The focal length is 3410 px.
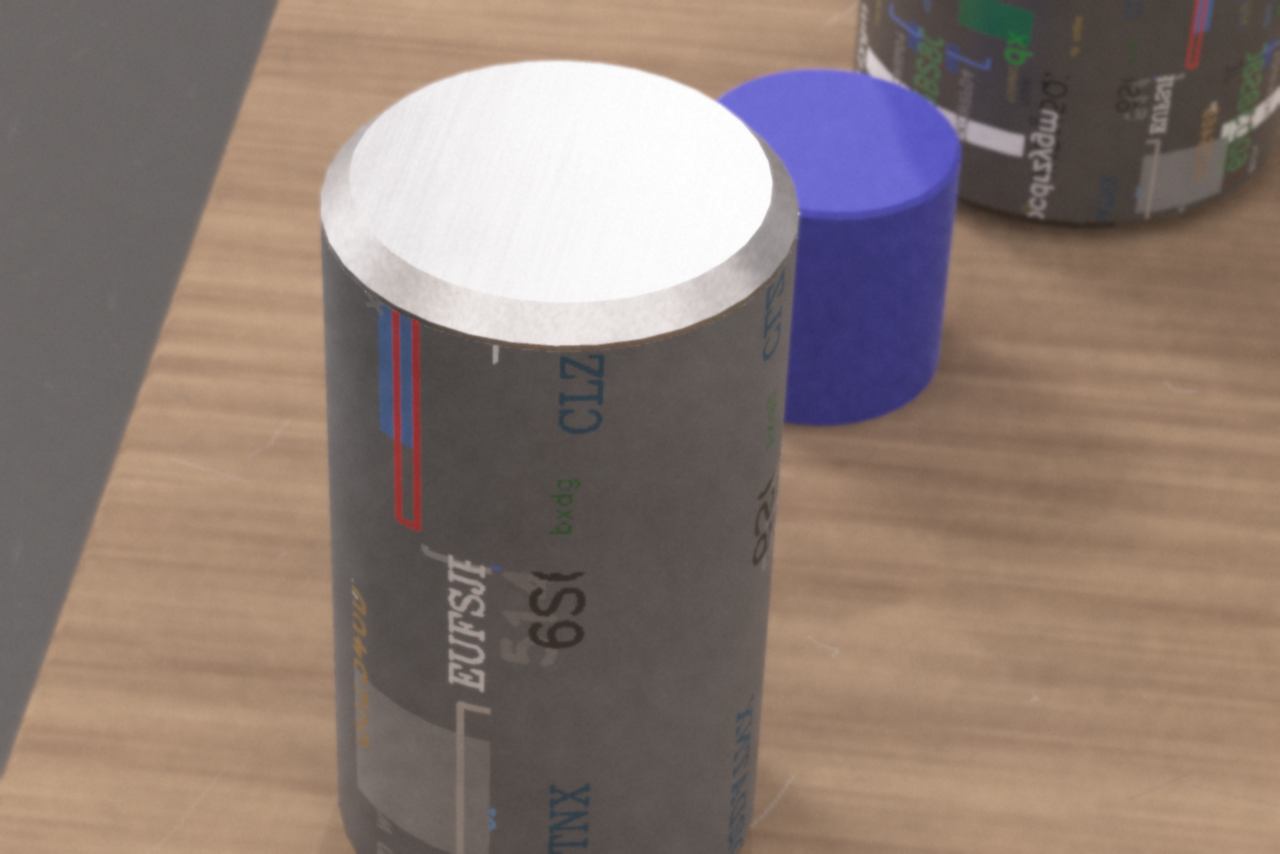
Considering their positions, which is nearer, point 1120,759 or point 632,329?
point 632,329

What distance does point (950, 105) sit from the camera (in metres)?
0.661

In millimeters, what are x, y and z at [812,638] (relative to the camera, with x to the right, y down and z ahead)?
(29, 36, 578)

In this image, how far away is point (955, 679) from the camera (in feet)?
1.874

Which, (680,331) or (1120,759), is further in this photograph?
(1120,759)

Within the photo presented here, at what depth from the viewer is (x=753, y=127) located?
0.613 m

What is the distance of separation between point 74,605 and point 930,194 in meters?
0.164

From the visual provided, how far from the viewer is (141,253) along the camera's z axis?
1821mm

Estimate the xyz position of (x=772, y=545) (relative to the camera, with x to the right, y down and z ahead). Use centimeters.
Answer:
(1.9, 1.7, 50.1)

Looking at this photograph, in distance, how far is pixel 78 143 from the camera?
1900 mm

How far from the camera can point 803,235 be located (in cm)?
59.6

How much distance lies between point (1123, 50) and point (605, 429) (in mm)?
222

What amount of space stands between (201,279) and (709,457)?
0.210 m

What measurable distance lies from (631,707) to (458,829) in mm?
36

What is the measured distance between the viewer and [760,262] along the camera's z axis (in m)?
0.458

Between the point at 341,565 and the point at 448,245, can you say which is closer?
the point at 448,245

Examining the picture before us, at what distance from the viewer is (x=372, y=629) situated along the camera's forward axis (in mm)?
492

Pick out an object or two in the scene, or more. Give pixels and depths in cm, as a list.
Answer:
- can (553, 462): 45.7 cm
